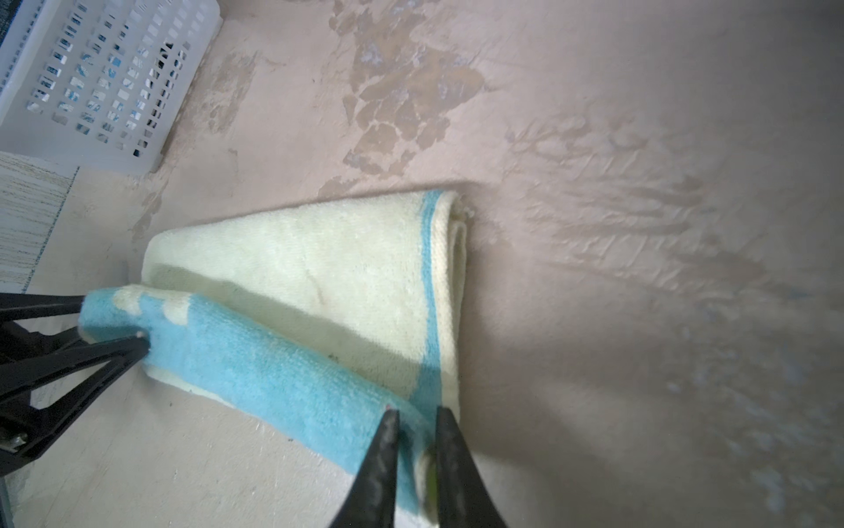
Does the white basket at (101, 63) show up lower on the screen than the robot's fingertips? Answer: no
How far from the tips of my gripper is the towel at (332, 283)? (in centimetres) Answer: 7.7
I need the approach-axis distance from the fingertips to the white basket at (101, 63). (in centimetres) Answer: 23.7
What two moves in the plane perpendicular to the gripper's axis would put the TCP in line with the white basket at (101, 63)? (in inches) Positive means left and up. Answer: 10.5, 4.5
